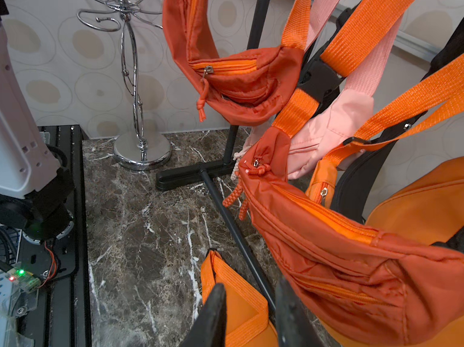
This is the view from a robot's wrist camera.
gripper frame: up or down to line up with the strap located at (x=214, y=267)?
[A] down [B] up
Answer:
[A]
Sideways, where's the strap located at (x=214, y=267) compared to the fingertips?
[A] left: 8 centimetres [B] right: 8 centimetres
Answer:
[A]
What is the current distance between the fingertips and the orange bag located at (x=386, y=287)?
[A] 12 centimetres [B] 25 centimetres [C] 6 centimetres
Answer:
[A]
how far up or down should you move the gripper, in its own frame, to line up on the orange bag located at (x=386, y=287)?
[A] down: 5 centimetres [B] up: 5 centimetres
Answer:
[A]
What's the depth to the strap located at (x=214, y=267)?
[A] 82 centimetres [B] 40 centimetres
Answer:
[B]
